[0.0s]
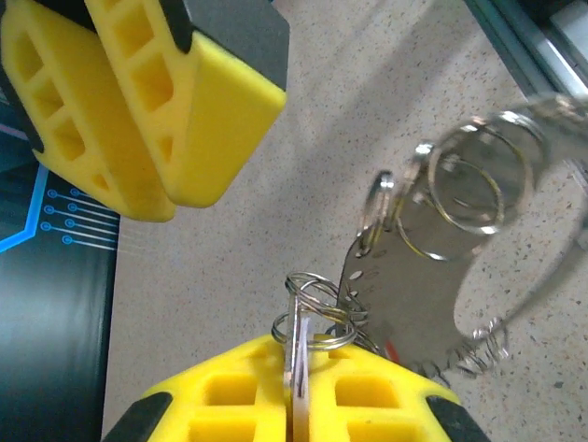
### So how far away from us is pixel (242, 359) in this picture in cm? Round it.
approx. 8cm

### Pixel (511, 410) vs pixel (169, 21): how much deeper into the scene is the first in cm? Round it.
approx. 16cm

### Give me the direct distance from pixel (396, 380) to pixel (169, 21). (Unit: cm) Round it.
approx. 8cm

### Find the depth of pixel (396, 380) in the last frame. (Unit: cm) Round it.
approx. 7cm

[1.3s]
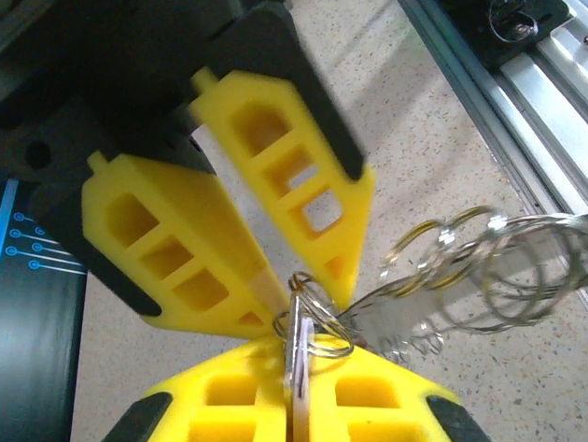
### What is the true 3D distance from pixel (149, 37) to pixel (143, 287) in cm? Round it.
approx. 6cm

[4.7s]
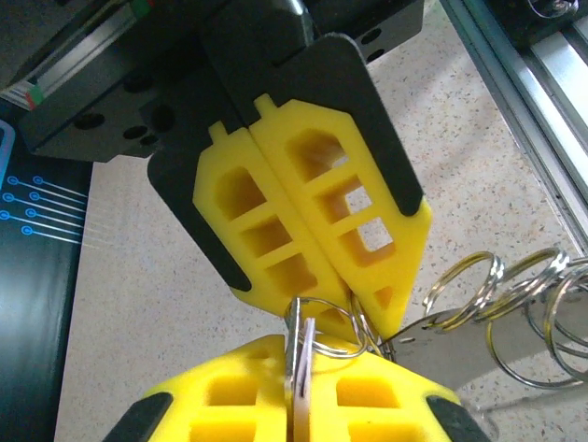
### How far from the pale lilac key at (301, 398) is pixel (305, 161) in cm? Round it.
approx. 5cm

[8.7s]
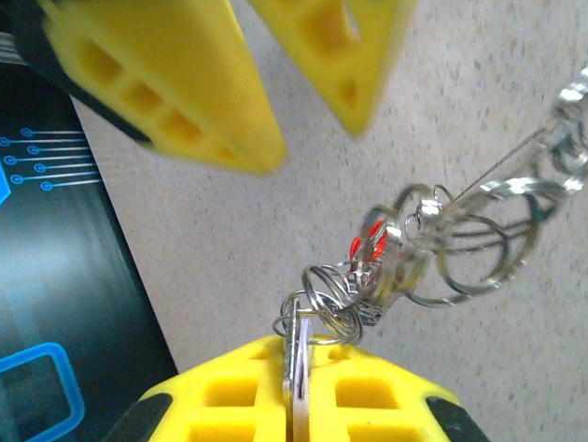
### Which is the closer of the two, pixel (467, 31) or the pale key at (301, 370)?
the pale key at (301, 370)

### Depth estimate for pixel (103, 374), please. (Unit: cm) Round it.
approx. 57cm

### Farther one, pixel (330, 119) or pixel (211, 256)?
pixel (211, 256)

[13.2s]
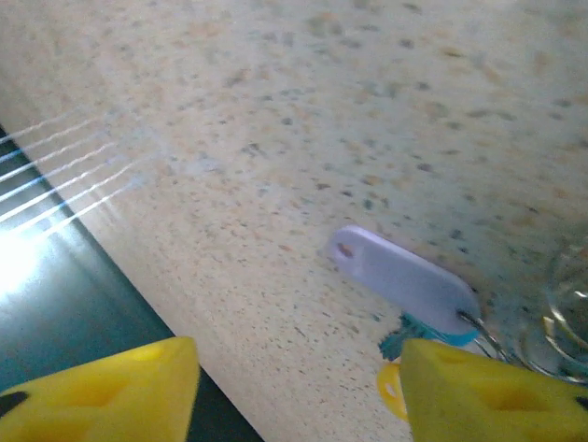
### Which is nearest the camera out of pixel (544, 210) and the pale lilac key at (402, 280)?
pixel (544, 210)

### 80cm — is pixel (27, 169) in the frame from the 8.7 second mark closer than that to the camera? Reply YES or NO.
YES

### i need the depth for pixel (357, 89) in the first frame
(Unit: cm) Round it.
approx. 41cm

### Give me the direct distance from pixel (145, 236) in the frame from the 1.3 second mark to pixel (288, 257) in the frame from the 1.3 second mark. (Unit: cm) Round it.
approx. 33cm

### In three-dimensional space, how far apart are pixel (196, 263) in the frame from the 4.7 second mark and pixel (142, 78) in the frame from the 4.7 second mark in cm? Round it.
approx. 41cm

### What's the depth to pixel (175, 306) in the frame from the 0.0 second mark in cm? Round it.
approx. 53cm

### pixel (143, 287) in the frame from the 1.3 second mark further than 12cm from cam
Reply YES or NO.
NO

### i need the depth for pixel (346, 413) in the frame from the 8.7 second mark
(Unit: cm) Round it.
approx. 6cm

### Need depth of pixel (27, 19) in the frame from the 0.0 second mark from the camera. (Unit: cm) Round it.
approx. 9cm

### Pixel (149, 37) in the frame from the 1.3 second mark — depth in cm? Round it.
approx. 7cm

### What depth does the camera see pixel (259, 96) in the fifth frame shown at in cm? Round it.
approx. 11cm

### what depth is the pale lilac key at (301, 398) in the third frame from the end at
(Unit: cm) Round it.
approx. 6cm

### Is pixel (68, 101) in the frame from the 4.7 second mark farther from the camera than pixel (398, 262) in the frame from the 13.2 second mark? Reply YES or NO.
NO

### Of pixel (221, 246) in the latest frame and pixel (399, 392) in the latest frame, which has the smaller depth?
pixel (399, 392) in the latest frame

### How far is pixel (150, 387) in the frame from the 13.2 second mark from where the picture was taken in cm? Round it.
approx. 7cm

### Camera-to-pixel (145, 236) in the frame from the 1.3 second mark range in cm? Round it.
approx. 8cm

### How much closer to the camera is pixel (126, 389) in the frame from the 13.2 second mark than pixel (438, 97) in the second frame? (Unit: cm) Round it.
29cm

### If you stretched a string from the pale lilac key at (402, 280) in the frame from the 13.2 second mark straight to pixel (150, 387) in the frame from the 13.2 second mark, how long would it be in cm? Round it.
approx. 7cm

